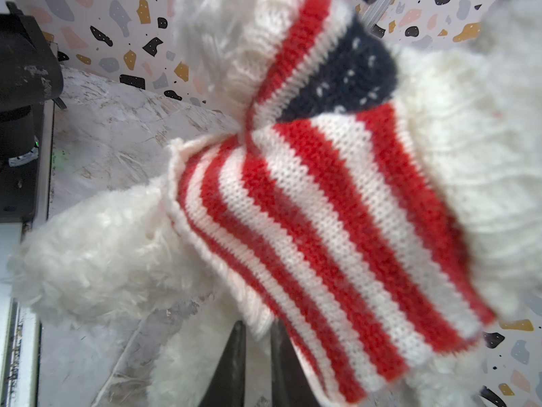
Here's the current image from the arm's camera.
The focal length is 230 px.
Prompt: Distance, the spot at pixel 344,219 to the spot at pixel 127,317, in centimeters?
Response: 11.5 centimetres

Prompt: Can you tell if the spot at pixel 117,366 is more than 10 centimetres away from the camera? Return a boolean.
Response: true

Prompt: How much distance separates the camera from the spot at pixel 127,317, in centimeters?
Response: 11.4 centimetres

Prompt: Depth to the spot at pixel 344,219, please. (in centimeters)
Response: 7.4 centimetres

